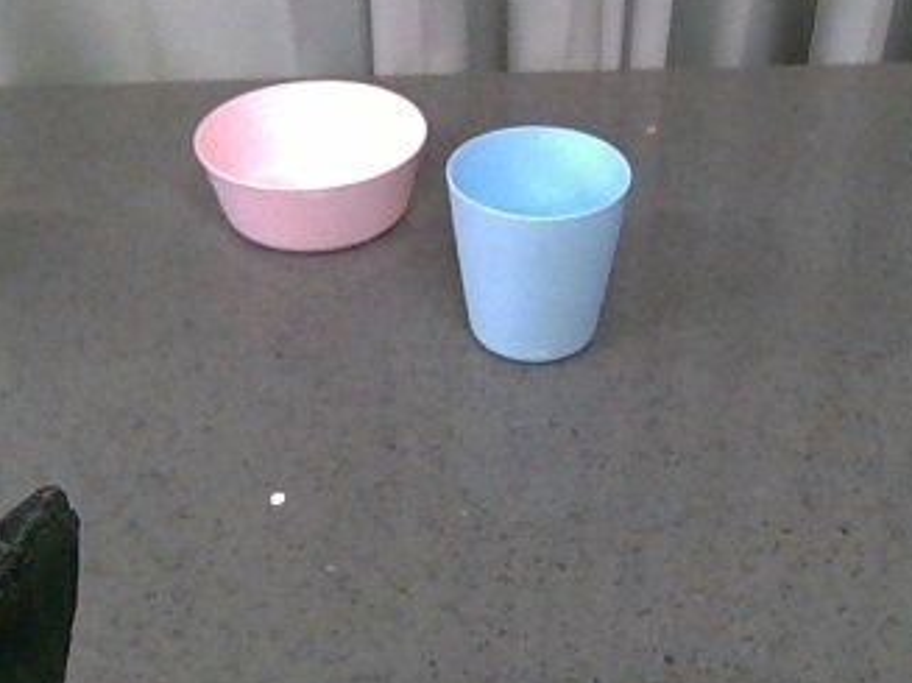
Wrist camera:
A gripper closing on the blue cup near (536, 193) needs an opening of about 6.5 centimetres.
